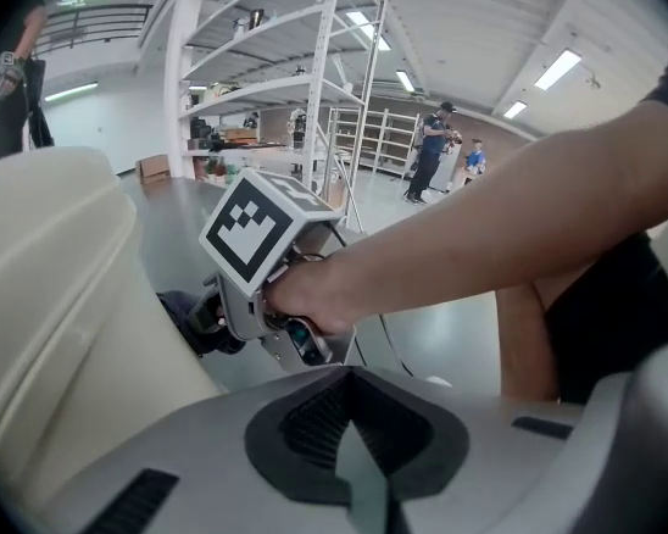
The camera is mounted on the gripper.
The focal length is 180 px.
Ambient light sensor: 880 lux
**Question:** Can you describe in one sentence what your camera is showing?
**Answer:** A person's bare arm reaches out to hold a device with a black-and-white marker cube on it, in a bright room with white shelving and other people in the background.

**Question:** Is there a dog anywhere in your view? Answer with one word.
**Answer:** No

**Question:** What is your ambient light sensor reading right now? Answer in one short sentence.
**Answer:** My ambient light sensor reads 880 lux.

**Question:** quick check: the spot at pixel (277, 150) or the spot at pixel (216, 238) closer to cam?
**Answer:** The spot at pixel (216, 238).

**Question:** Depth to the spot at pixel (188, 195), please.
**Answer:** Around 1.218 metres.

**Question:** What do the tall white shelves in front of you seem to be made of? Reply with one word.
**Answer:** Metal

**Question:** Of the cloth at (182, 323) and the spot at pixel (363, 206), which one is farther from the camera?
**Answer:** The spot at pixel (363, 206).

